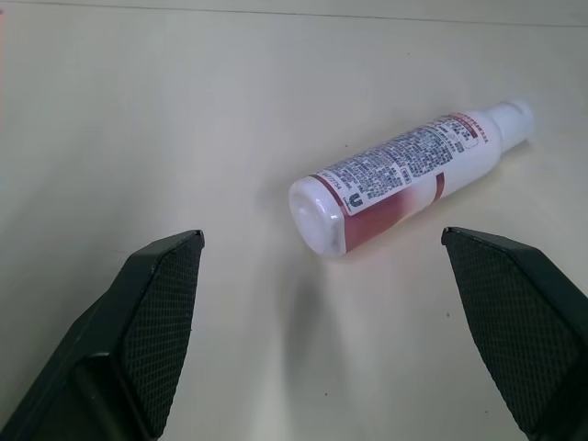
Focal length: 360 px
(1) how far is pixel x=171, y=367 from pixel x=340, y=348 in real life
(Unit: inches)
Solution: 3.8 inches
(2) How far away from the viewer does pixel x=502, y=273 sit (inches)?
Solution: 2.9 inches
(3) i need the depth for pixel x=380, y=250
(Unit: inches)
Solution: 7.5 inches
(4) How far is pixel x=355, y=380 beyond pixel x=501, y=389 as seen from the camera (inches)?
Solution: 2.8 inches
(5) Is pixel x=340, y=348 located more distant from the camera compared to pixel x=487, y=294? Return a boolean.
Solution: true
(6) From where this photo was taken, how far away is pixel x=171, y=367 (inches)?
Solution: 2.9 inches
